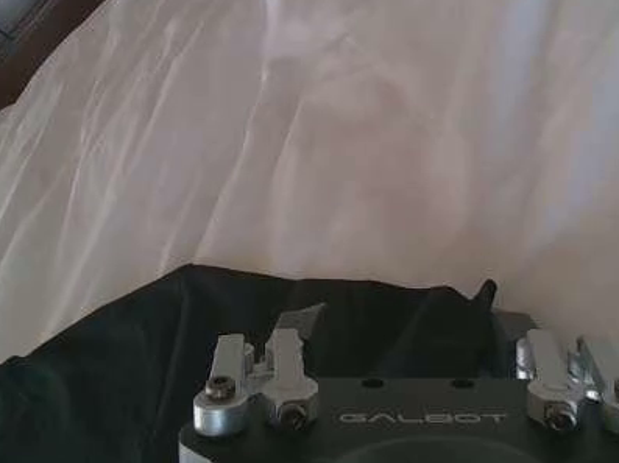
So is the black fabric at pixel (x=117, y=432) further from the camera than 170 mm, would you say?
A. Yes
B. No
A
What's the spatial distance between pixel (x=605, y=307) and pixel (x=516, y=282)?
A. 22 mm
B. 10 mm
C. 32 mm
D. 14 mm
C
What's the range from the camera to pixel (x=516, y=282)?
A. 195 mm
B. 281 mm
A
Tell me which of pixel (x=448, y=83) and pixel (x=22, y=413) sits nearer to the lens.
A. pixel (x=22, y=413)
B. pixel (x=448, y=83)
B
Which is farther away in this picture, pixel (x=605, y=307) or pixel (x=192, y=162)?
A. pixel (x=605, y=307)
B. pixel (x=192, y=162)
B
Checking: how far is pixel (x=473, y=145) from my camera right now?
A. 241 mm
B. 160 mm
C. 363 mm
A
